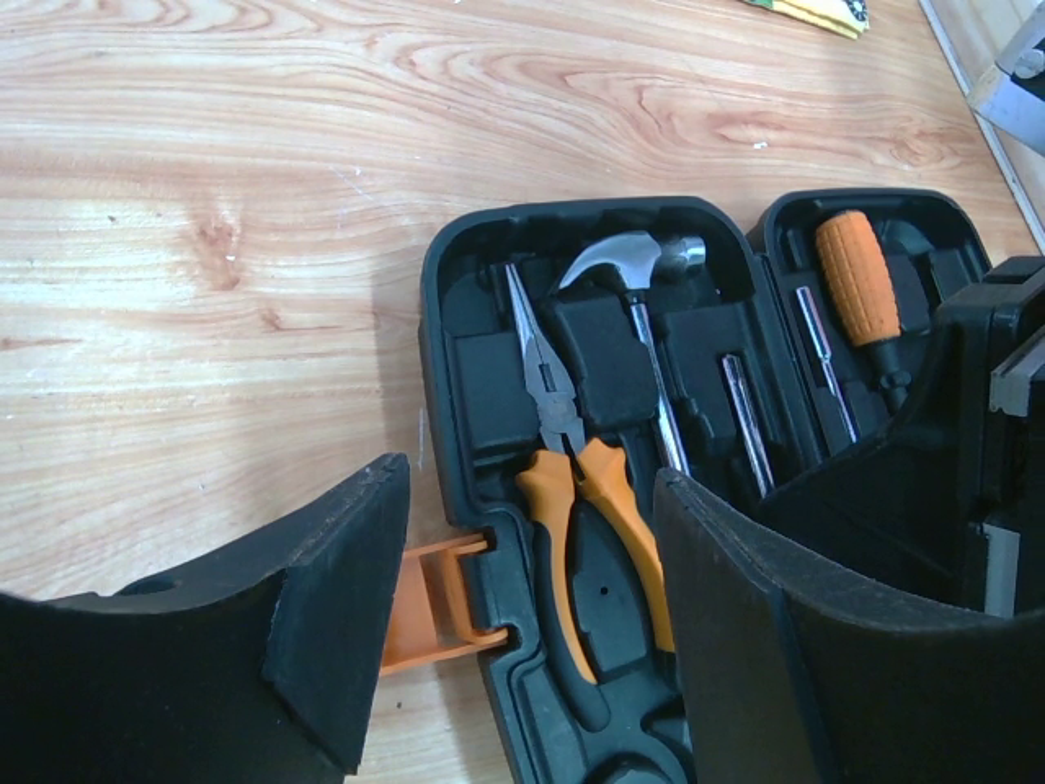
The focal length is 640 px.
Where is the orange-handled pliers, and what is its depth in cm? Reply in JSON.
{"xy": [546, 482], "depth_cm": 21.7}
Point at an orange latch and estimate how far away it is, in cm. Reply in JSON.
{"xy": [430, 624], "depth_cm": 21.2}
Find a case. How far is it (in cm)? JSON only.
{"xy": [618, 730], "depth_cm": 21.9}
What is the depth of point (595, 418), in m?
0.23
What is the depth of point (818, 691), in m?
0.06
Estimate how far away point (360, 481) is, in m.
0.12
